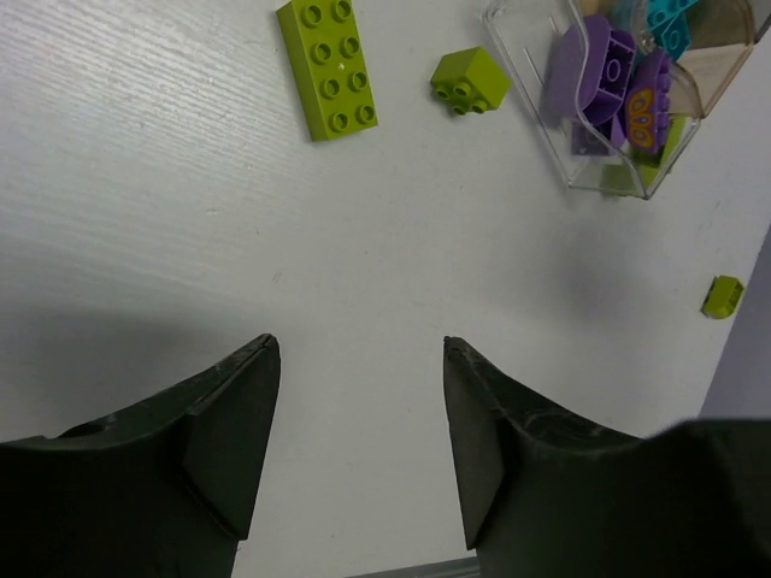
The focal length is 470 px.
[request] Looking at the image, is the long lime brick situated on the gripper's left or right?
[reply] left
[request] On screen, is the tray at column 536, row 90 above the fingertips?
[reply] yes
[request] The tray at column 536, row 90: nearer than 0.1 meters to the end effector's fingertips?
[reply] no
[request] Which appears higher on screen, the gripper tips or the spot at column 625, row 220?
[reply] the spot at column 625, row 220
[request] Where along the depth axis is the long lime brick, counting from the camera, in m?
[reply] 0.226 meters
